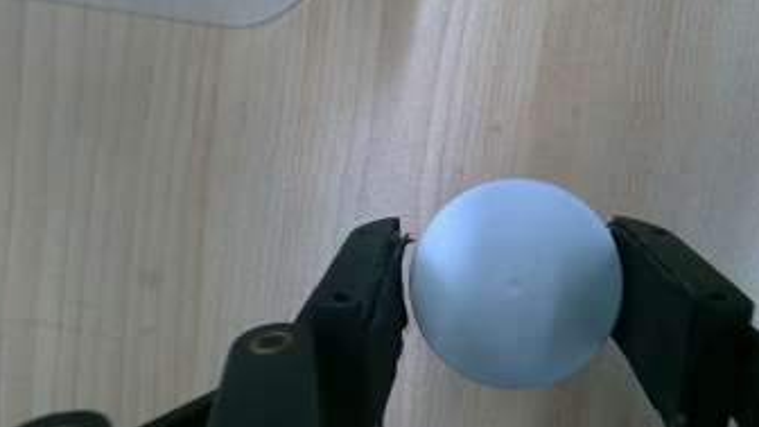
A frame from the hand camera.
The span of the white ball at <516, 269> from edge to edge is 3.8 cm.
